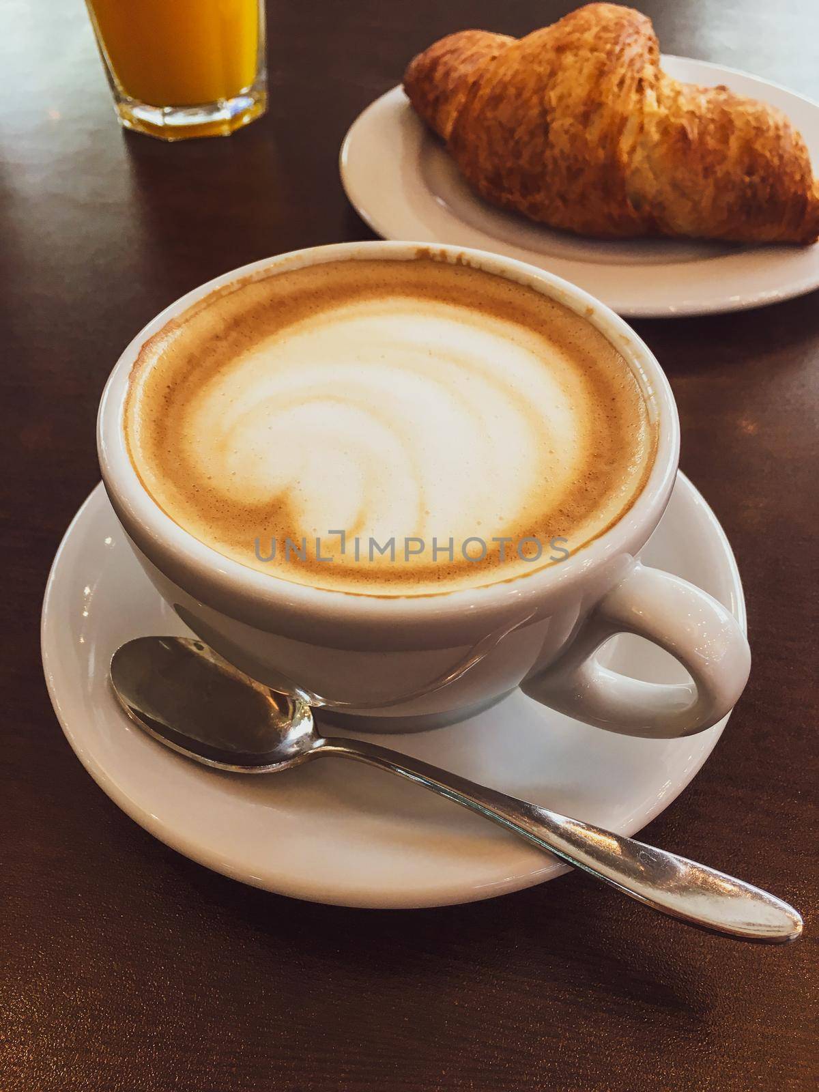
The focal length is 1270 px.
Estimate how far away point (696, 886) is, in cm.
22.2
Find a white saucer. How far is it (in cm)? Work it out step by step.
Pixel: (347, 798)
Opposite edges: (63, 727), (697, 766)
Size in pixels = sqrt((697 - 63)^2 + (766 - 727)^2) = 635 px
Real size ≈ 12.2 cm
Distance = focal length * real size / size in pixels = 1270 * 12.2 / 635 = 24.4 cm
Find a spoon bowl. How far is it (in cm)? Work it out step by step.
Pixel: (209, 707)
Opposite edges: (112, 661), (307, 753)
Size in pixels = sqrt((307 - 112)^2 + (753 - 661)^2) = 216 px
Real size ≈ 4.3 cm
Distance = focal length * real size / size in pixels = 1270 * 4.3 / 216 = 25.3 cm
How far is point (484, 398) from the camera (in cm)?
26.8
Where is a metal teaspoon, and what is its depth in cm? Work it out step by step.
Pixel: (291, 740)
Opposite edges: (110, 669), (798, 931)
Size in pixels = sqrt((798 - 110)^2 + (931 - 669)^2) = 736 px
Real size ≈ 14.2 cm
Distance = focal length * real size / size in pixels = 1270 * 14.2 / 736 = 24.5 cm
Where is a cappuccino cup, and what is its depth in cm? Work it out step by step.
Pixel: (412, 487)
Opposite edges: (119, 365), (744, 636)
Size in pixels = sqrt((744 - 119)^2 + (636 - 365)^2) = 681 px
Real size ≈ 13.3 cm
Distance = focal length * real size / size in pixels = 1270 * 13.3 / 681 = 24.8 cm
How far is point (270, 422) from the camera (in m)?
0.262
